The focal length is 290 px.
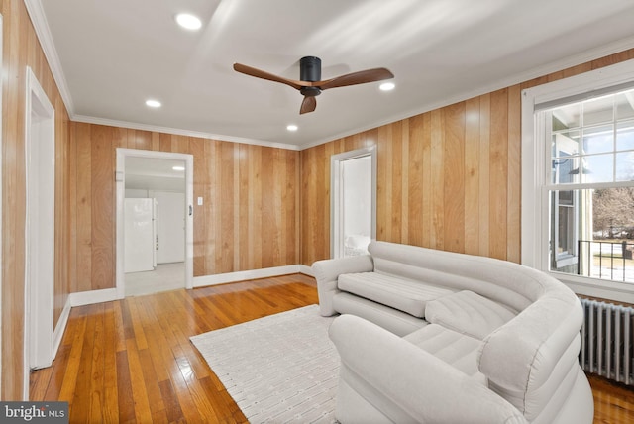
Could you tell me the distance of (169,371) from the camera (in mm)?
2324

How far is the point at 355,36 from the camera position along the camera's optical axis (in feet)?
6.81

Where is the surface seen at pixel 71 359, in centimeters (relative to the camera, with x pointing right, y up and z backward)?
(-209, -125, -250)

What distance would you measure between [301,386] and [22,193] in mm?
2113

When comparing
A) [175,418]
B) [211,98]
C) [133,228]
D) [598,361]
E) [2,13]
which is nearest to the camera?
[2,13]

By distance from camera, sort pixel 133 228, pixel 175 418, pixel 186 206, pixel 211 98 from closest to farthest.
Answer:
pixel 175 418 → pixel 211 98 → pixel 186 206 → pixel 133 228

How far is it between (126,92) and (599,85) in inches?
170

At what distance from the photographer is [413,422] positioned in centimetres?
119

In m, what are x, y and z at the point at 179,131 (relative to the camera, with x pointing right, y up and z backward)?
(-2.14, 1.26, -4.59)

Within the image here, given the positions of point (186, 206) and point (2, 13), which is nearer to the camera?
point (2, 13)

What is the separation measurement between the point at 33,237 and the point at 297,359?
218cm

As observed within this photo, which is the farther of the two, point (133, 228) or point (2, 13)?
point (133, 228)

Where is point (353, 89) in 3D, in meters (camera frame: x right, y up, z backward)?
(0.38, 1.27, -3.06)

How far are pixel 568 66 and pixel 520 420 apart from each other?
2813mm

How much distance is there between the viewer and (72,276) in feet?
12.8

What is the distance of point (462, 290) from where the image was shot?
272 centimetres

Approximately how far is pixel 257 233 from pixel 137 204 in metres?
2.97

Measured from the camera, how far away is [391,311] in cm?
274

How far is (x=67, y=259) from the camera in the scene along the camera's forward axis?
3.59m

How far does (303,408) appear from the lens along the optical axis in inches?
73.7

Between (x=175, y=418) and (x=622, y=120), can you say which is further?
(x=622, y=120)

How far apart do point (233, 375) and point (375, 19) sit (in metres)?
2.71

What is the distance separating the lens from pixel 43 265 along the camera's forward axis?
2.43 metres
